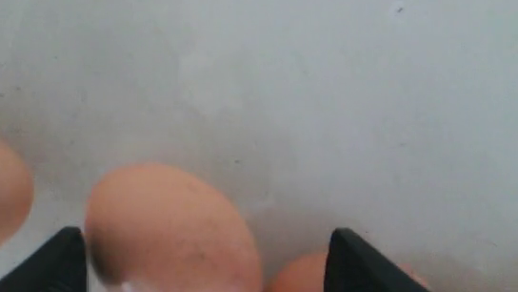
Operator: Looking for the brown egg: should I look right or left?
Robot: left
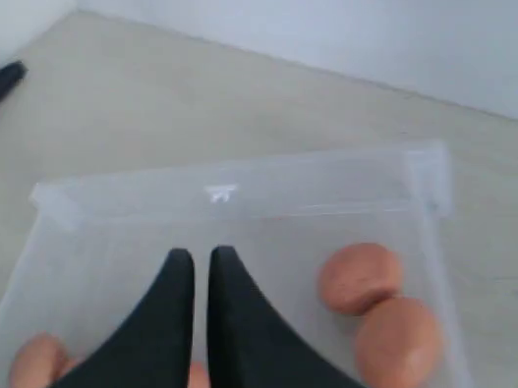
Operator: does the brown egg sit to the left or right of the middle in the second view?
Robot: right
